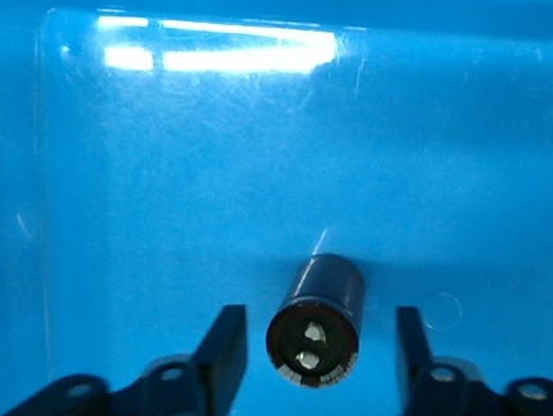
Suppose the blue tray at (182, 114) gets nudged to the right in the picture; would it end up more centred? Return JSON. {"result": "yes"}
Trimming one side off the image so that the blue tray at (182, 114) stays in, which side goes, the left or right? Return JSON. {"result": "right"}
